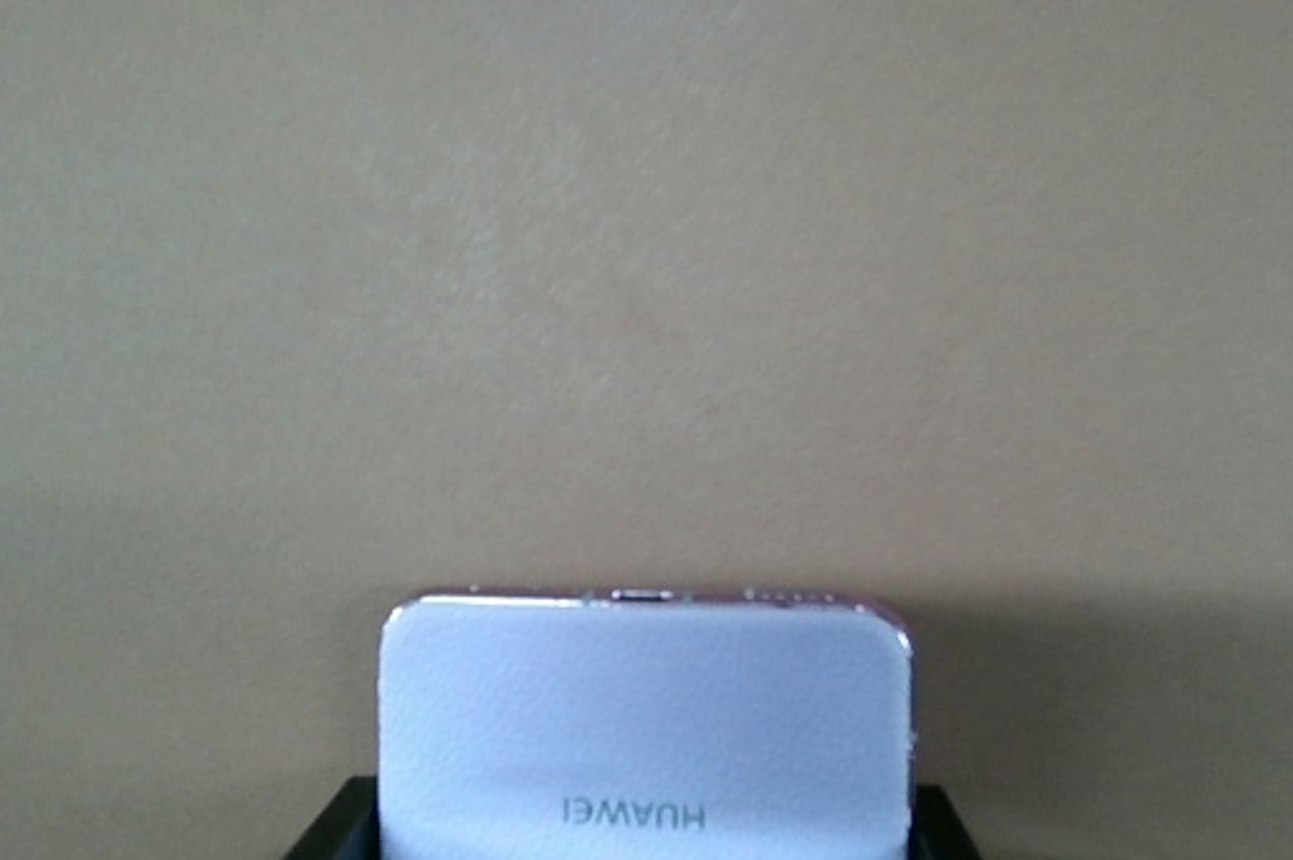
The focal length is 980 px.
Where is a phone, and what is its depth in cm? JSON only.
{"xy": [643, 805], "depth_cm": 13.1}
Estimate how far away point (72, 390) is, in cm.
15.9
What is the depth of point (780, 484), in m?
0.152
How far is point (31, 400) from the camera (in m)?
0.159
